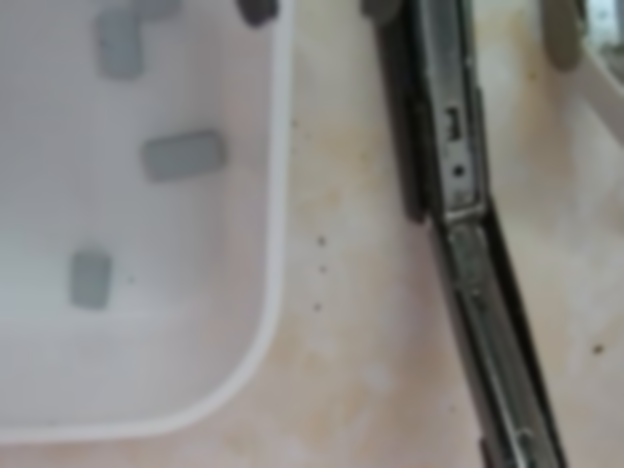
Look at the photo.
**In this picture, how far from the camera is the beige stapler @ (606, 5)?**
approximately 23.9 centimetres

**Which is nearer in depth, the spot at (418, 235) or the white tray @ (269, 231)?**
the white tray @ (269, 231)

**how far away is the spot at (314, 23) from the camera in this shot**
approximately 24.4 centimetres

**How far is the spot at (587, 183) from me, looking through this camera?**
approximately 27.5 centimetres

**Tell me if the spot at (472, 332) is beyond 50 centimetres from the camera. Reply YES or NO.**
NO

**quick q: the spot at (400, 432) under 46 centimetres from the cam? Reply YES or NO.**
YES

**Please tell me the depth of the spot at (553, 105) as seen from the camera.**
approximately 26.5 centimetres

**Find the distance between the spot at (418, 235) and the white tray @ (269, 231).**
approximately 9.5 centimetres

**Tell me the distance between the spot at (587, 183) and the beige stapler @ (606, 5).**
approximately 6.7 centimetres

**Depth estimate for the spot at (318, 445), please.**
approximately 28.9 centimetres

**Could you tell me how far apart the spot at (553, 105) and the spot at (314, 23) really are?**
approximately 10.0 centimetres

